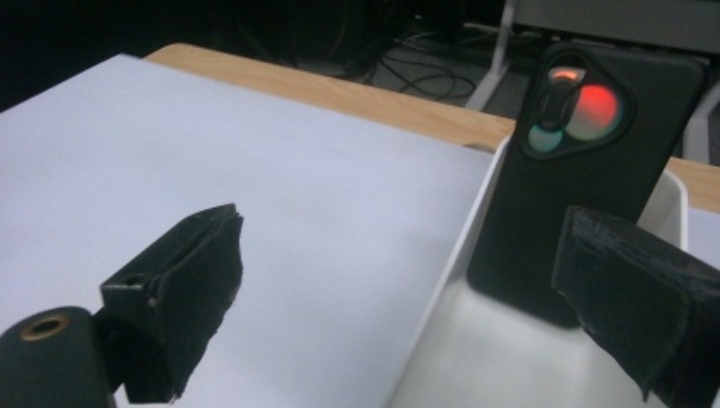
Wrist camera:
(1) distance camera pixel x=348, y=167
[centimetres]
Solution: 36.1cm
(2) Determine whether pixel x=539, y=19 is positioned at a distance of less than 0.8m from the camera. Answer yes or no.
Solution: no
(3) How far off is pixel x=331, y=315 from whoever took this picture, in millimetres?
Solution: 258mm
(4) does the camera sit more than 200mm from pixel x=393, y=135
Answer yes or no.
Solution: yes
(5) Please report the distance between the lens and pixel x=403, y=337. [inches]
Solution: 9.6in
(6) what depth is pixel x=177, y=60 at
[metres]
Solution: 0.573m
